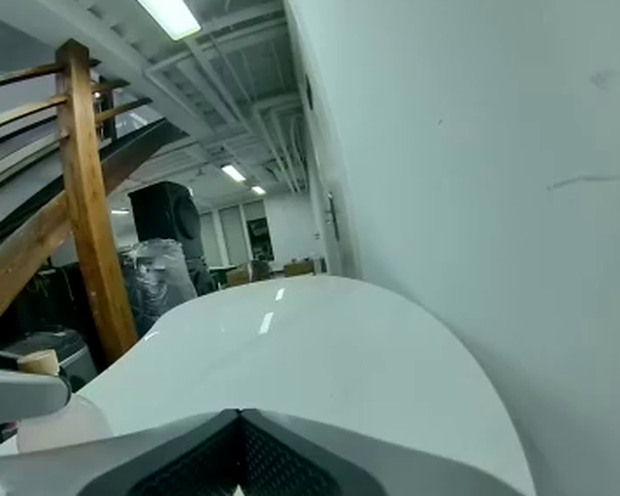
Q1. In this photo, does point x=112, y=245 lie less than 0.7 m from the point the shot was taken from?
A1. No

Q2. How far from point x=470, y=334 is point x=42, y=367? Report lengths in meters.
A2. 0.403

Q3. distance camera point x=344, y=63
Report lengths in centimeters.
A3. 60.9

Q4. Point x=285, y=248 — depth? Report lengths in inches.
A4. 160.2

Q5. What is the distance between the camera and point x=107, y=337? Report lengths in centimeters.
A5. 99.9

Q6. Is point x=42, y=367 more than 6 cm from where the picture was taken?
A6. Yes

